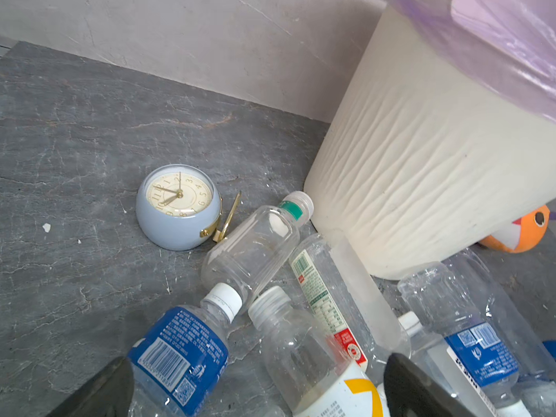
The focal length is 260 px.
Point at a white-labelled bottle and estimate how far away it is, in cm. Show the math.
Location: (340, 412)
Opposite edges: (288, 405), (357, 366)
Span in pixels = √((357 - 288)² + (405 - 366)²) = 79 px
Actual span ≈ 6.2 cm
Distance from the camera = focal length × actual span / span in pixels = 260 × 6.2 / 79 = 20.4 cm
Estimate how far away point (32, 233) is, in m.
0.255
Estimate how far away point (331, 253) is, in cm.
27.6
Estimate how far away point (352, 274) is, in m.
0.267
